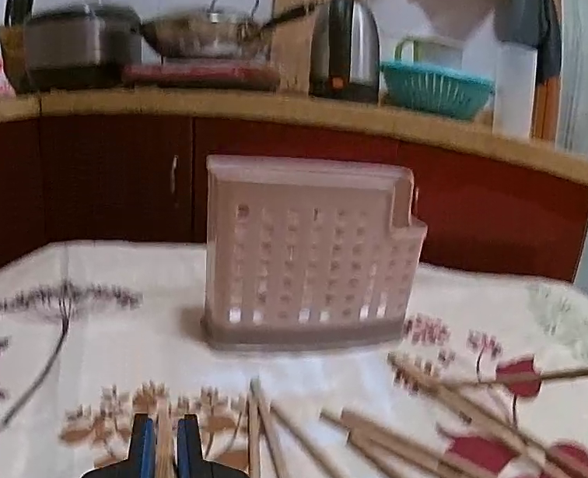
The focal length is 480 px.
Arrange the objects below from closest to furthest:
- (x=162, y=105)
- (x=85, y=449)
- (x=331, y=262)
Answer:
1. (x=85, y=449)
2. (x=331, y=262)
3. (x=162, y=105)

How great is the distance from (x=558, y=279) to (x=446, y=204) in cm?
26.2

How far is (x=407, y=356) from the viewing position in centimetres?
41.3

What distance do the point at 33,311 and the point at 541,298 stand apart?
62.4 centimetres

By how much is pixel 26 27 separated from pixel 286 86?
666 mm

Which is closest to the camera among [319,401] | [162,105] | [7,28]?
[319,401]

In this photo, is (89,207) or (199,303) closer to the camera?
(199,303)

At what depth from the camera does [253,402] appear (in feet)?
1.054

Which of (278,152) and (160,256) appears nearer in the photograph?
(160,256)

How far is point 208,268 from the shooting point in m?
0.391

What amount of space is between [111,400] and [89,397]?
0.053 ft

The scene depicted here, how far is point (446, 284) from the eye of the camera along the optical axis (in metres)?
0.594

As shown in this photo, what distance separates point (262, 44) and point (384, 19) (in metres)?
0.399

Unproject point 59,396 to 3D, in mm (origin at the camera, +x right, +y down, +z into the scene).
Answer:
(-160, 108, 290)

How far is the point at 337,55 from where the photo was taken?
89.7 cm

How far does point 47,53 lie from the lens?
37.97 inches

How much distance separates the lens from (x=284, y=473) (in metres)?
0.257

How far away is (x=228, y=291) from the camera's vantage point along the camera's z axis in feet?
1.195

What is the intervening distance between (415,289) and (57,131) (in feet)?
2.516

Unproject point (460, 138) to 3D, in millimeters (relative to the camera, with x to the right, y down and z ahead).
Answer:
(277, -168, 746)

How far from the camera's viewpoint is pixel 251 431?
289 mm

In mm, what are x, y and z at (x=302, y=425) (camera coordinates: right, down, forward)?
(10, 123, 307)

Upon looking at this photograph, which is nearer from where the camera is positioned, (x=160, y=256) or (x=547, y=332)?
(x=547, y=332)
